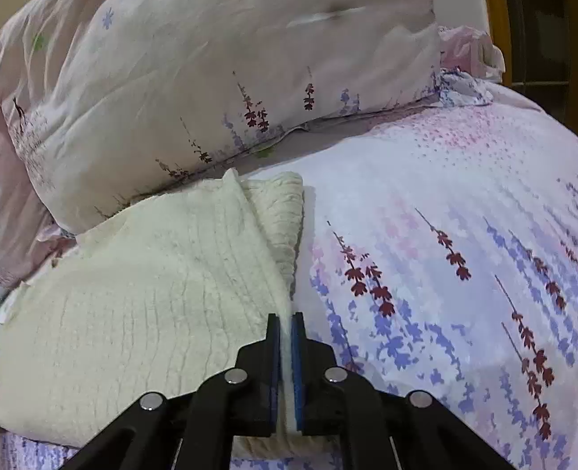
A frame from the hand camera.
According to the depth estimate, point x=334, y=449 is 0.09 m from the camera.
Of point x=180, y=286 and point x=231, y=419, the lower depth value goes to point x=231, y=419.
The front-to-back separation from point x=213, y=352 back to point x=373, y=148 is 0.11 m.
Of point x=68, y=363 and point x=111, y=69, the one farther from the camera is point x=111, y=69.
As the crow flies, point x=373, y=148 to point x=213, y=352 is 0.21 m.
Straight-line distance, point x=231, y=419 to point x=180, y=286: 0.11 m.
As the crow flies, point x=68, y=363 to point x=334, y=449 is 0.18 m.
